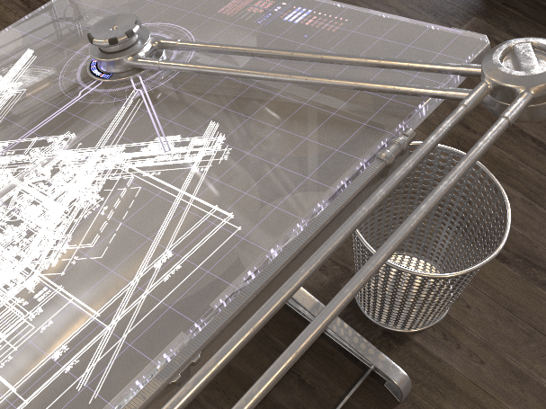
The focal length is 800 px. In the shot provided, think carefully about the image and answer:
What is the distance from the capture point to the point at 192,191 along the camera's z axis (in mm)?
1097

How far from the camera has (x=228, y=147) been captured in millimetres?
1151

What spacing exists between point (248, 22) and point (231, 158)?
379mm

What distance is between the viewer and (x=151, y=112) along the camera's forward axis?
1.26 meters

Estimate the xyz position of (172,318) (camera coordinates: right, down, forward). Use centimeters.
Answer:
(-12, 13, 93)

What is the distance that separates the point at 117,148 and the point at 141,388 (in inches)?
17.6

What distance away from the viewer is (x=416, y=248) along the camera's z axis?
2062 mm

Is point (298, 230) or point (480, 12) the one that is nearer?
point (298, 230)

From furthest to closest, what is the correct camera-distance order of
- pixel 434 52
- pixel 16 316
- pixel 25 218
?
pixel 434 52 > pixel 25 218 > pixel 16 316

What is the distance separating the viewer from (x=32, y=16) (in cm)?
162

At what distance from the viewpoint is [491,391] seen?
6.03 ft

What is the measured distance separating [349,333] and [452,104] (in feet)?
2.89

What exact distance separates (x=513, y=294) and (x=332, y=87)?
1.04 meters

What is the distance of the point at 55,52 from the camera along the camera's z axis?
1.49 meters

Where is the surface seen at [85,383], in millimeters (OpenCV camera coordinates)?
(-205, 197, 894)

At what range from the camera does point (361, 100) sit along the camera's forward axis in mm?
1164

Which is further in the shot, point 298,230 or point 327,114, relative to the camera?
point 327,114

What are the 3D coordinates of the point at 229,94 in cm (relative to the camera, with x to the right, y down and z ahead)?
(-7, -17, 125)

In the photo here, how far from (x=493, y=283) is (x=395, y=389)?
395mm

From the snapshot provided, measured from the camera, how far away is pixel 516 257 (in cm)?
205

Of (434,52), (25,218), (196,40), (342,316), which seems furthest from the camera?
(342,316)

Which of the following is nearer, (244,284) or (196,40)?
(244,284)

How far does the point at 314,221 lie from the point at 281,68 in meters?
0.37
